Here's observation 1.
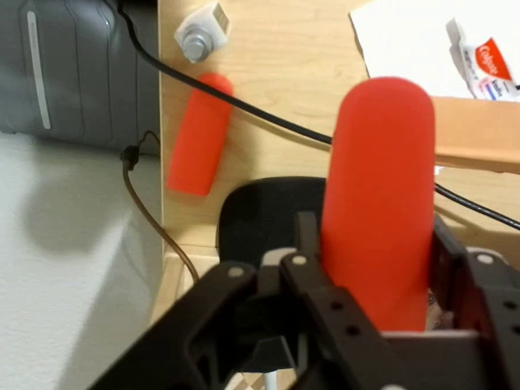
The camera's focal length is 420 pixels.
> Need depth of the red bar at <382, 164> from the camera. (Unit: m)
0.145 m
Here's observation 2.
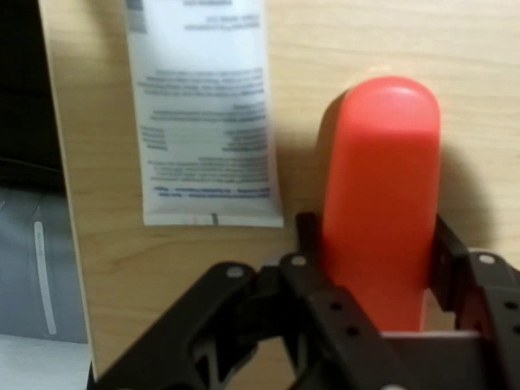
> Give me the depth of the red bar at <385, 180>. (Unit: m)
0.141 m
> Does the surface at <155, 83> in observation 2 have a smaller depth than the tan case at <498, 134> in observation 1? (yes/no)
yes
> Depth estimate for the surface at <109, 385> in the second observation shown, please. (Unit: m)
0.081 m
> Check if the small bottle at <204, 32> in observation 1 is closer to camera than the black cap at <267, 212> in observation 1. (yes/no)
yes
